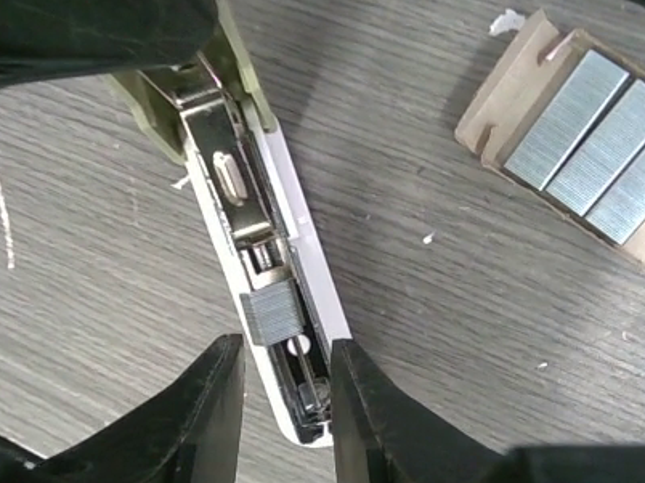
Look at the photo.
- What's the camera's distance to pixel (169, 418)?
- About 92 mm
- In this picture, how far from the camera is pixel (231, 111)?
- About 152 mm
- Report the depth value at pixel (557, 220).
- About 180 mm
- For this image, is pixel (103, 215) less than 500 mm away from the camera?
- Yes
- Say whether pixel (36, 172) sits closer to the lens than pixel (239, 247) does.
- No
